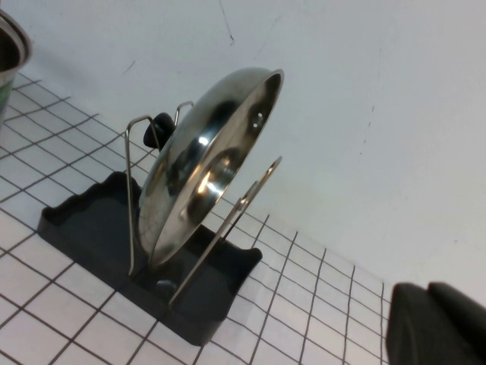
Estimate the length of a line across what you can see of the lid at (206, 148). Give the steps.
Actual size ~ 18.6 cm
Edge pixels: (142, 247), (260, 68)
Size in pixels = sqrt((260 - 142)**2 + (247 - 68)**2) = 214 px
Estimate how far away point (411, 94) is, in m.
0.565
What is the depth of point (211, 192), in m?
0.493
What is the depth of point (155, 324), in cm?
43.0
